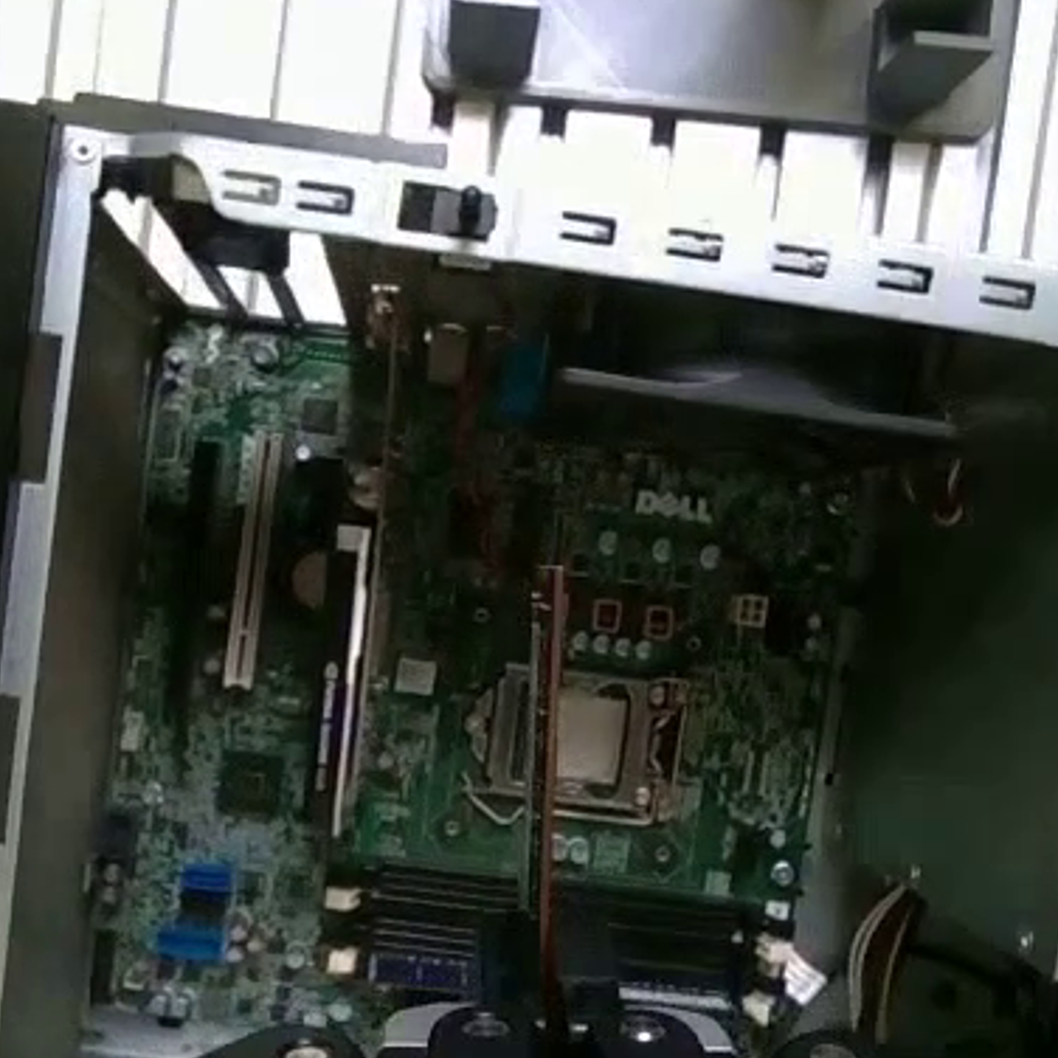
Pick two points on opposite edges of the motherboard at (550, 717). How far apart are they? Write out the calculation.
Real size: about 24.7 cm
Endpoints: (129, 668), (824, 750)
Size in pixels = sqrt((824 - 129)^2 + (750 - 668)^2) = 700 px
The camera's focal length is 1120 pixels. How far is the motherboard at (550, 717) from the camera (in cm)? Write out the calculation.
Depth = focal length * real size / size in pixels = 1120 * 24.7 / 700 = 39.5 cm
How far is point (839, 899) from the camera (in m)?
0.406
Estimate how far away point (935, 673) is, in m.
0.333
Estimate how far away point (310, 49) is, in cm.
38.7
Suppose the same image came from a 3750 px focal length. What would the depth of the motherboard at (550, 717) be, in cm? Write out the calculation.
Depth = focal length * real size / size in pixels = 3750 * 24.7 / 700 = 132.3 cm
